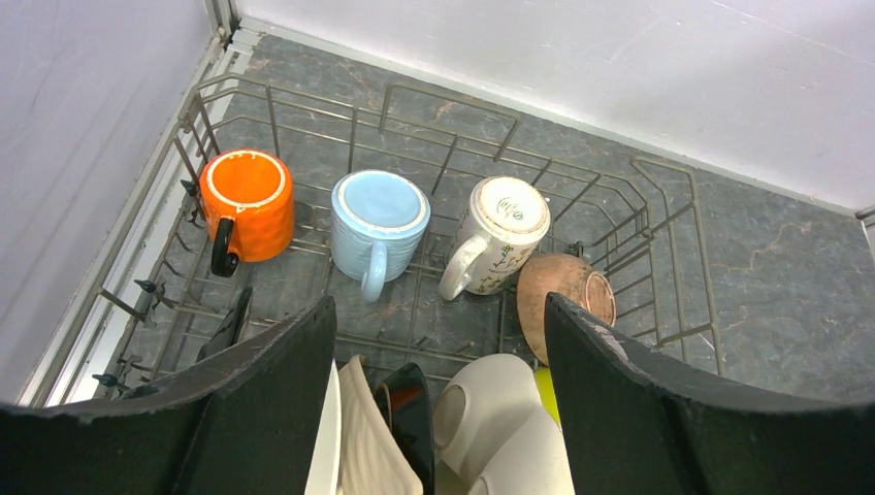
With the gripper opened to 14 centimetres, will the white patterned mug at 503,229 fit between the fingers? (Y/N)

Y.

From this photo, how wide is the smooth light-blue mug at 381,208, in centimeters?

12.0

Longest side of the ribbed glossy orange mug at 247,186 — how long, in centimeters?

11.3

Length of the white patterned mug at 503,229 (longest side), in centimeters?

13.7

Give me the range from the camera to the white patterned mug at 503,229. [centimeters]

43.8

